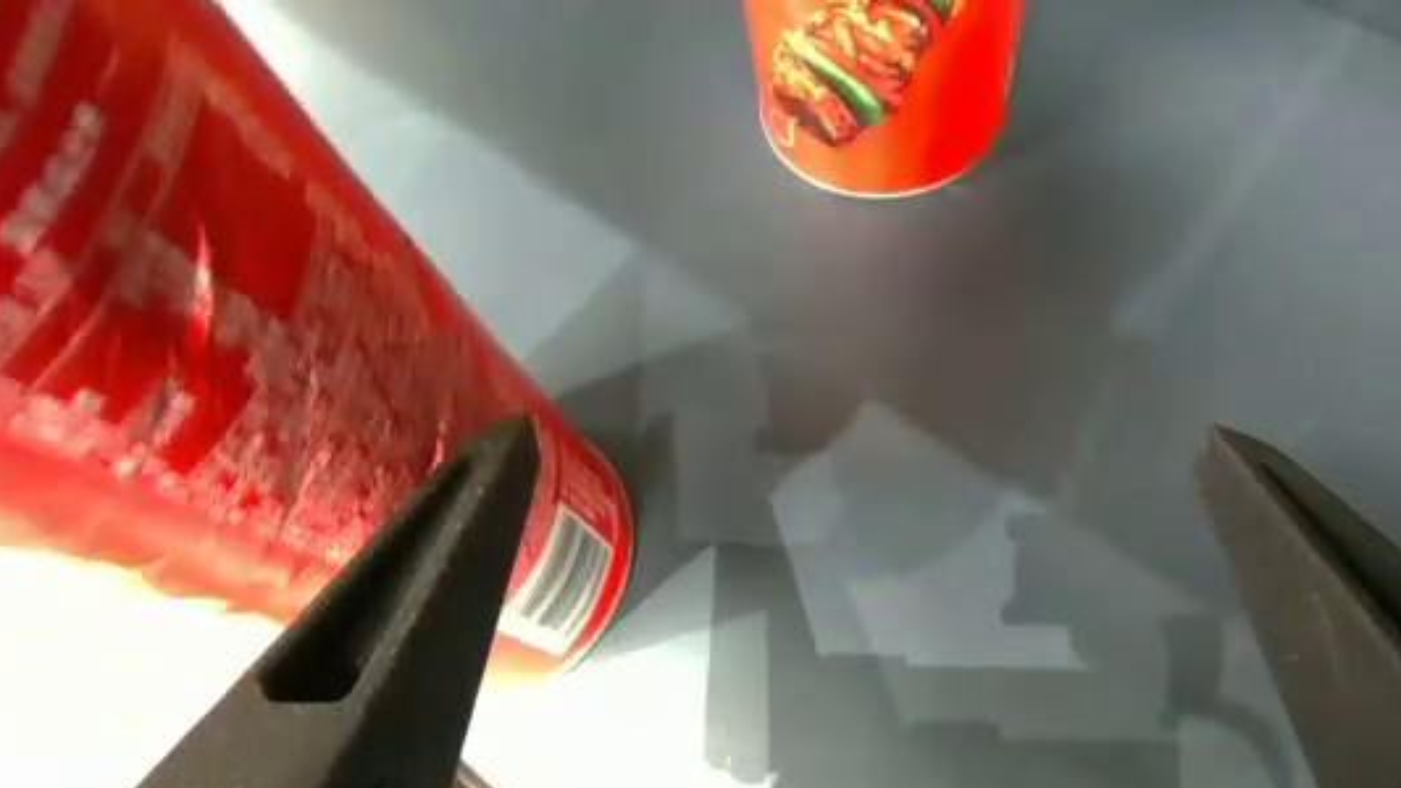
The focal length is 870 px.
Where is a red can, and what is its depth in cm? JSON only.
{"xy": [881, 69], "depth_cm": 21.5}
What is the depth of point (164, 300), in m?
0.096
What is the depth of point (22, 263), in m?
0.082
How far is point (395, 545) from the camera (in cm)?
9.4
